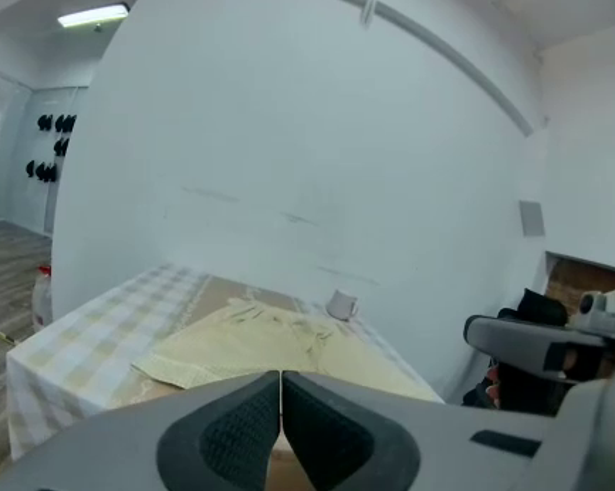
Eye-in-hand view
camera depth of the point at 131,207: 62.1 centimetres.
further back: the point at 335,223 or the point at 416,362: The point at 416,362.
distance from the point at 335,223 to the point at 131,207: 75.9 centimetres.
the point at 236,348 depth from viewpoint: 36.3 centimetres.
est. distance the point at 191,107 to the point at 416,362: 153.6 centimetres.
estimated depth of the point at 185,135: 64.4 centimetres.
